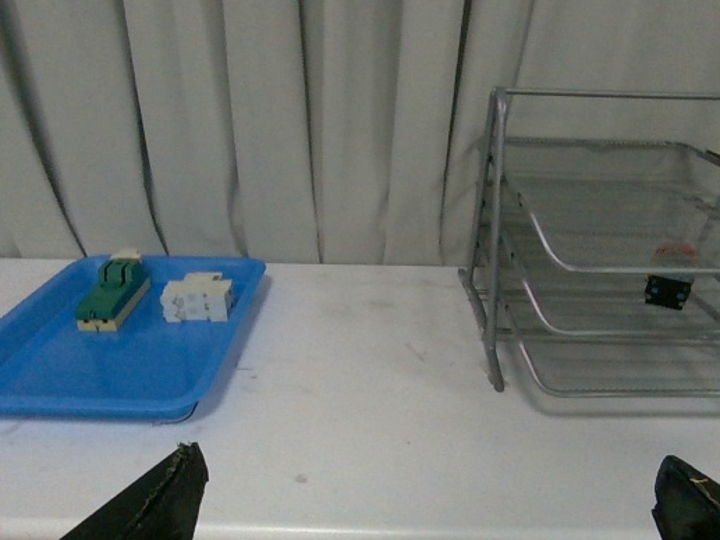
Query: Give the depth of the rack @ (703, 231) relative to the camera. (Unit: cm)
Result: 61.1 cm.
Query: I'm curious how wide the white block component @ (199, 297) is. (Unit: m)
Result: 0.083 m, roughly.
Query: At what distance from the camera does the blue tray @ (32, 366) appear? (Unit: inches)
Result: Depth: 22.5 in.
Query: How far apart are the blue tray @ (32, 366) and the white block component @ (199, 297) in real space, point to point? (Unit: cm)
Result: 18.6 cm or so.
